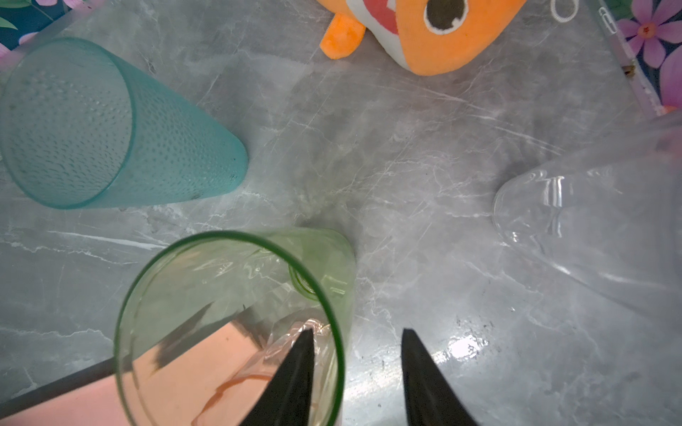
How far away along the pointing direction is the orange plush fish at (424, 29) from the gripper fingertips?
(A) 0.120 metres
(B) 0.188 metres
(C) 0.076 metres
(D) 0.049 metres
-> A
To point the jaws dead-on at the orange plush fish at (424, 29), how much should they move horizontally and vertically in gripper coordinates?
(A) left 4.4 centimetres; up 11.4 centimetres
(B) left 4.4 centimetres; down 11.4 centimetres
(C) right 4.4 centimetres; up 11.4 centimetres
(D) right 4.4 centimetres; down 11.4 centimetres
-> C
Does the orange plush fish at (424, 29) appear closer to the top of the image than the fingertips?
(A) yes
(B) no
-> A
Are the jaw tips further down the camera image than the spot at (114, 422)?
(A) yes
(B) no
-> B
